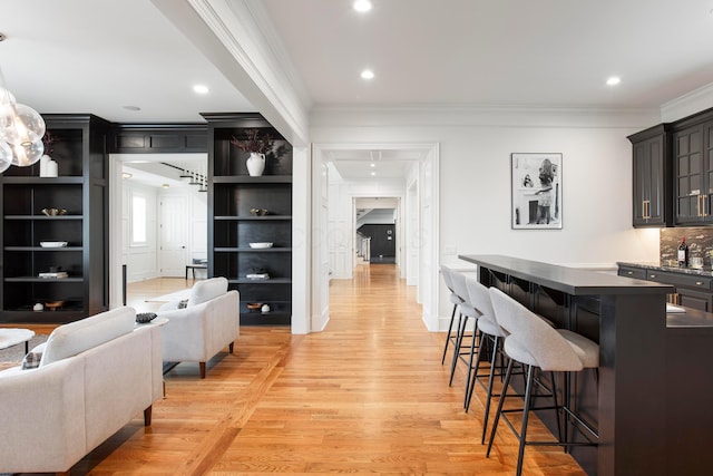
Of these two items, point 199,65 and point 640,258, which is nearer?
point 199,65

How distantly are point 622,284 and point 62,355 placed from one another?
9.27ft

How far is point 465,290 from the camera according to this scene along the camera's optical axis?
2.89m

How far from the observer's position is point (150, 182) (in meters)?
10.0

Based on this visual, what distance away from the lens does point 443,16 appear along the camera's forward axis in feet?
9.16

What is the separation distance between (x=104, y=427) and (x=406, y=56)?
366cm

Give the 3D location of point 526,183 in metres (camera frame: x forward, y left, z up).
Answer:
(4.79, -2.27, 0.73)

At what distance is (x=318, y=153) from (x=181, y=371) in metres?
3.02

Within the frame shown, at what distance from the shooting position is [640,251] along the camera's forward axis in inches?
187

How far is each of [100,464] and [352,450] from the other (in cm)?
145

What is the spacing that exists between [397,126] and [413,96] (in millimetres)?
481

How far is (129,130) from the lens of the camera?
5383 millimetres

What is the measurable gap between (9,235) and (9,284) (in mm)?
725

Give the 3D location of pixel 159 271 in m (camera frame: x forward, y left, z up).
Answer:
(10.95, 6.02, -1.02)

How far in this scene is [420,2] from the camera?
8.63ft

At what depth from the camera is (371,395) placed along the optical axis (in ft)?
9.62

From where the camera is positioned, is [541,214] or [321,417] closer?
[321,417]

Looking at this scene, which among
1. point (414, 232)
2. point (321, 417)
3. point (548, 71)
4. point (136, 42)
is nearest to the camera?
point (321, 417)

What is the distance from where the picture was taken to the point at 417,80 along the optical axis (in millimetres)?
3986

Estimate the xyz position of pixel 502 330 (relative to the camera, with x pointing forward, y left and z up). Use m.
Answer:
(2.18, -0.89, -0.56)

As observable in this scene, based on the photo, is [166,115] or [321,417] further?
[166,115]

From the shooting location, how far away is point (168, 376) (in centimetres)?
333

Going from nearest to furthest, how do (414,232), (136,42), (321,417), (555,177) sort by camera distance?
(321,417)
(136,42)
(555,177)
(414,232)
